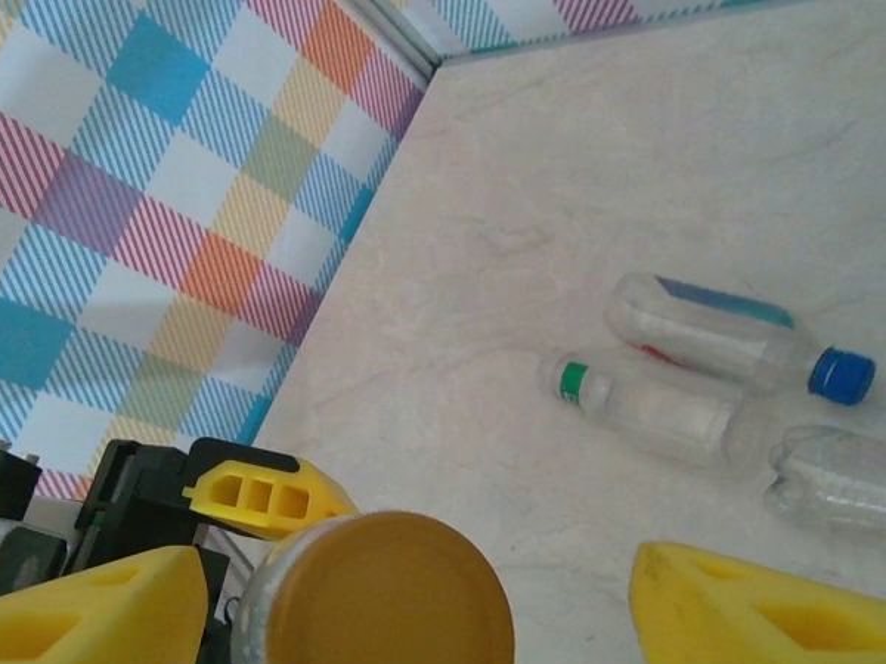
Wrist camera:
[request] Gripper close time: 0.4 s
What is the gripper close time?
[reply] 0.4 s
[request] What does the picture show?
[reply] Yellow gripper fingers and a round-lidded container are in front of a pale surface with clear plastic bottles lying on it, beside a colourful checked covering.
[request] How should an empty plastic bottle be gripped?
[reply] Gently, to avoid crushing it.
[request] Move the end effector until it points at the tan cap at x=383, y=613 — how far in each direction, sideways and vertical? In cm, please.
[reply] Left by 0.5 cm; down by 0.3 cm
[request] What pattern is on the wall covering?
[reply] It has a multicoloured check pattern with striped and solid squares.
